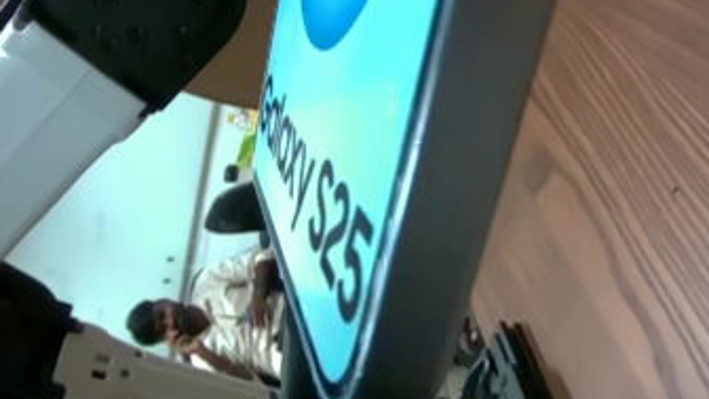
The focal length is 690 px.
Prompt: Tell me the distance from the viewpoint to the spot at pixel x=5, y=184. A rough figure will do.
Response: 26 cm.

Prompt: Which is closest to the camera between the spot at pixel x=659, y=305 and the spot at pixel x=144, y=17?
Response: The spot at pixel x=144, y=17.

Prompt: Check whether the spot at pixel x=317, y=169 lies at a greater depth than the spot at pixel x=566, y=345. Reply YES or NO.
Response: NO.

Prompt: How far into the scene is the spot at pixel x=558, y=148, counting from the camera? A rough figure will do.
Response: 58 cm.

